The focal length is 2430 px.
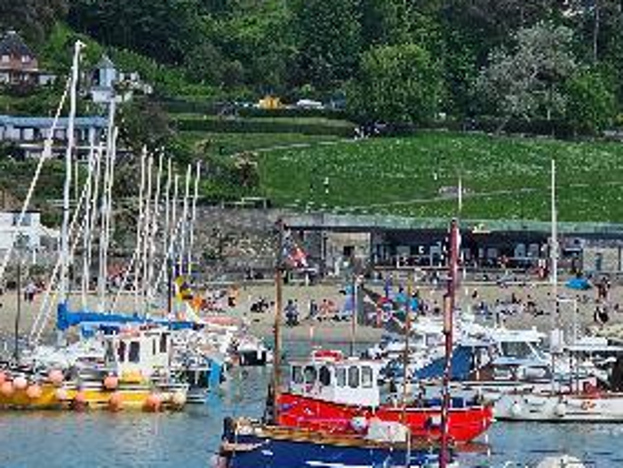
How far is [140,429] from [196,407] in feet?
19.9

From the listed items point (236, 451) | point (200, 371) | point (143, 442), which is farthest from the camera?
point (200, 371)

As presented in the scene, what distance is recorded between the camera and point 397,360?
73.1 meters

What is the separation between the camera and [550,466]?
152 feet

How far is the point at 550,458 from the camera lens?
4665 cm

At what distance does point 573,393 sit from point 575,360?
4.29m

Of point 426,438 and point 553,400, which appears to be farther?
point 553,400

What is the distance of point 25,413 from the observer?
7258 cm

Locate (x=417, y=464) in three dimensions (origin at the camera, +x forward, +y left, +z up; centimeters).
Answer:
(5293, -231, -502)

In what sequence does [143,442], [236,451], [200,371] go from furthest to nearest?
[200,371] → [143,442] → [236,451]

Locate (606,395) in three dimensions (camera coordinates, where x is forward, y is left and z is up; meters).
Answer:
(72.36, -8.77, -4.81)

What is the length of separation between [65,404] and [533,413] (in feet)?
45.9

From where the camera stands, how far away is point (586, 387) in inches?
2888

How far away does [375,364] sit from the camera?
62.0 metres

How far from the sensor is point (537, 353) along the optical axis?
259 feet

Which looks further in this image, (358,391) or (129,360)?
(129,360)

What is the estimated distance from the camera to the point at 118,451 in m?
64.6

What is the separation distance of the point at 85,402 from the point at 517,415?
510 inches

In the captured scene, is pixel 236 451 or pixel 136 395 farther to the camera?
pixel 136 395

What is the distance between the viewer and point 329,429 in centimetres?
5672

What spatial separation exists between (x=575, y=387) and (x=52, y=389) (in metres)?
15.8

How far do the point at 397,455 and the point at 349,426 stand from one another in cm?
314

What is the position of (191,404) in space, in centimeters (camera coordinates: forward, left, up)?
(7576, 373, -531)
